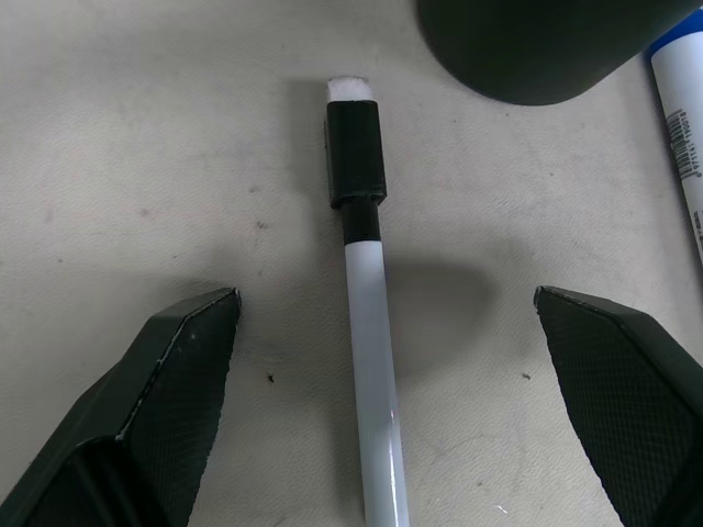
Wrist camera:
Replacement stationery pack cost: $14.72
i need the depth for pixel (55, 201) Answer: About 4.0 inches.
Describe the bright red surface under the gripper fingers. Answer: The surface is off-white, not red
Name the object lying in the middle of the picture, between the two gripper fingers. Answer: A marker with a black cap
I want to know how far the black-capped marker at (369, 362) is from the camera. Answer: About 3.6 inches.
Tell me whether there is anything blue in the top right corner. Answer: Yes, there is something blue in the top right corner.
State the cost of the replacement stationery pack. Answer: The replacement stationery pack costs $14.72.
